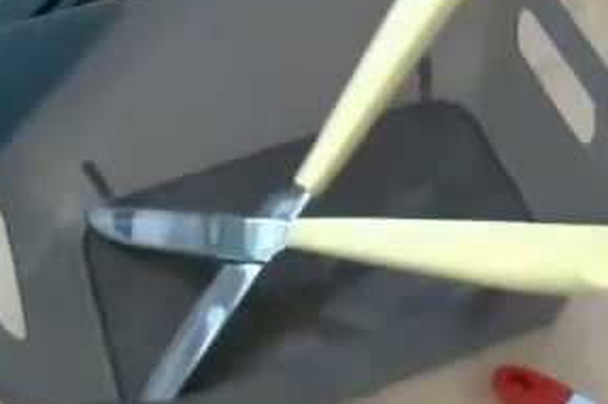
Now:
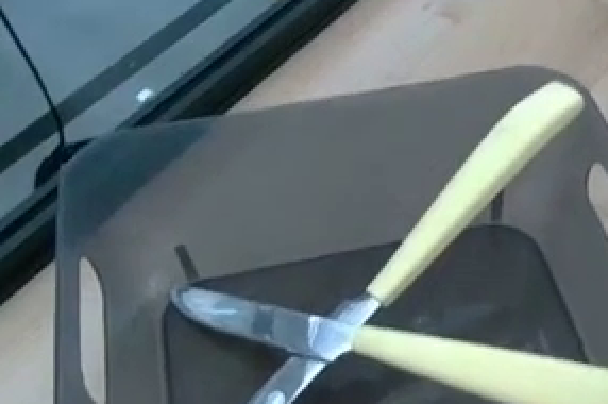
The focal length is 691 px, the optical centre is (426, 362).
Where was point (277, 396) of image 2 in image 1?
[218, 308]
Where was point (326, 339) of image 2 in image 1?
[257, 239]
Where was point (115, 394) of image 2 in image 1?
[37, 324]
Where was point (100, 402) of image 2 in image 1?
[20, 335]
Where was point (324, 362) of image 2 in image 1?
[260, 264]
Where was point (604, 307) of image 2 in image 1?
[550, 169]
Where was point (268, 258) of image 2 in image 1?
[187, 165]
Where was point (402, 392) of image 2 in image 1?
[350, 289]
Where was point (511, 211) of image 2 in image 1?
[440, 82]
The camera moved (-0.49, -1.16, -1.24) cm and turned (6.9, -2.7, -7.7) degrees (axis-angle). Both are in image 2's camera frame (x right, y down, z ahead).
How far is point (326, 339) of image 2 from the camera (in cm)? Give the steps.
Same point in image 1: (257, 239)
Lens distortion: small
With the camera's turn undone = (257, 239) rotated by (-6.9, 2.7, 7.7) degrees = (305, 305)
Parallax in y = 305 - 339 = -34 px
Pixels from centre = 305 - 362 = -57 px
Depth = (focal length * move down - pixels from centre * move ahead) / parallax = (691 * (-1.16) - (-57) * (-1.24)) / (-34) = (-801.56 - 70.68) / (-34) = -872.24 / (-34) = 25.7 cm
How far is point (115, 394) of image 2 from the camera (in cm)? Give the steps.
Same point in image 1: (37, 324)
Lens distortion: small
With the camera's turn undone = (37, 324) rotated by (-6.9, 2.7, 7.7) degrees = (83, 359)
Parallax in y = 359 - 394 = -35 px
Pixels from centre = 359 - 362 = -3 px
Depth = (focal length * move down - pixels from centre * move ahead) / parallax = (691 * (-1.16) - (-3) * (-1.24)) / (-35) = (-801.56 - 3.72) / (-35) = -805.28 / (-35) = 23.0 cm
